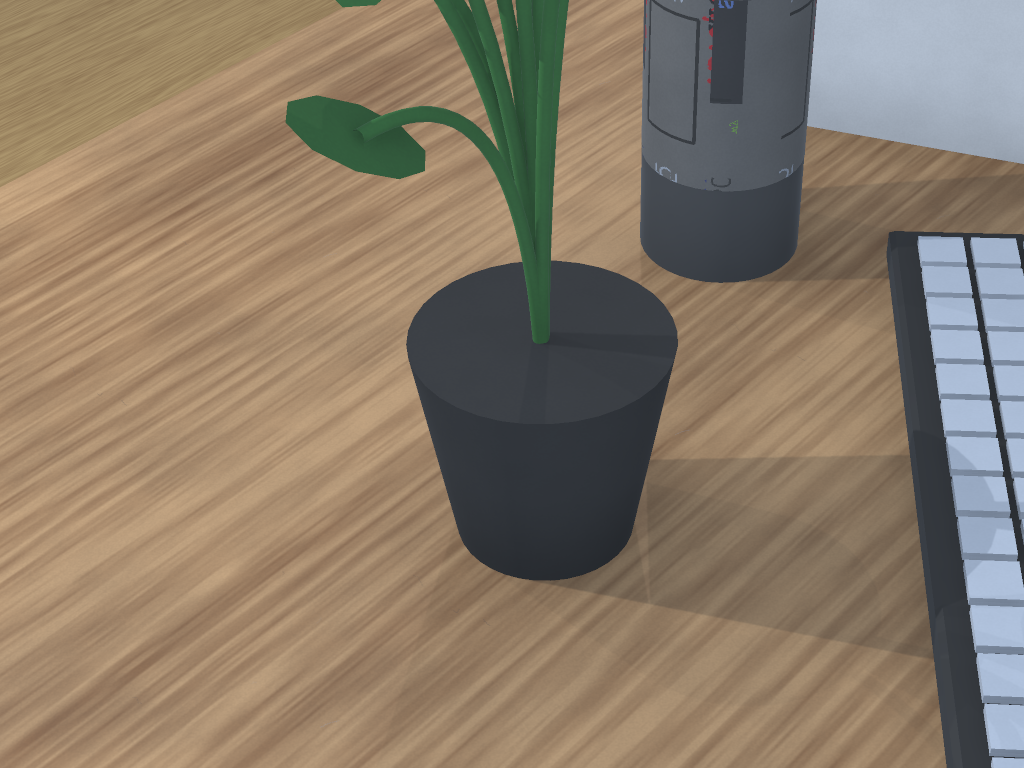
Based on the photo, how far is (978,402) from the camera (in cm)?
63.0

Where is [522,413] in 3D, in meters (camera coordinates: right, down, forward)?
(0.003, 0.008, 0.545)

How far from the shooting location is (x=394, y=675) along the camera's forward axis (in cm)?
56.5

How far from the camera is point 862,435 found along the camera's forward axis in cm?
64.5

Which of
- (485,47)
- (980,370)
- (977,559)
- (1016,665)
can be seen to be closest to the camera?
(485,47)

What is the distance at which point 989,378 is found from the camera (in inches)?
25.39

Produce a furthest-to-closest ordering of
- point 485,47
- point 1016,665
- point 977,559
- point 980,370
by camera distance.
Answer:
point 980,370
point 977,559
point 1016,665
point 485,47

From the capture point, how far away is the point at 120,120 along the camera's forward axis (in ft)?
7.30

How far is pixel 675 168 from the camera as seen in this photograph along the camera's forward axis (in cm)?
69.3

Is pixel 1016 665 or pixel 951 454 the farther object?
pixel 951 454

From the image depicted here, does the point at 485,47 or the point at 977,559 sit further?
the point at 977,559

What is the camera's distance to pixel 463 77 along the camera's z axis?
0.84 meters

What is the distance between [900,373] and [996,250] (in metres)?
0.07

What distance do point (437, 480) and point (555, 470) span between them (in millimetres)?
86

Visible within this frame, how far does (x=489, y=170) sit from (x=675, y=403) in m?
0.17

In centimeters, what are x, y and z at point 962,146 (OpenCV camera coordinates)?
(18.2, -9.6, 78.0)

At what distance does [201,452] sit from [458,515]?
0.337 feet

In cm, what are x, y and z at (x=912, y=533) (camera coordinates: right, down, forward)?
(12.6, 4.7, 60.7)

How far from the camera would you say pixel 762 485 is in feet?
2.06

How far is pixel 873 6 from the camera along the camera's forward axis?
75.9cm

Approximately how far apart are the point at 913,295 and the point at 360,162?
286 mm

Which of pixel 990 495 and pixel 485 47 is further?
pixel 990 495

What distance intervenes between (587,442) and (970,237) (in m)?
0.23
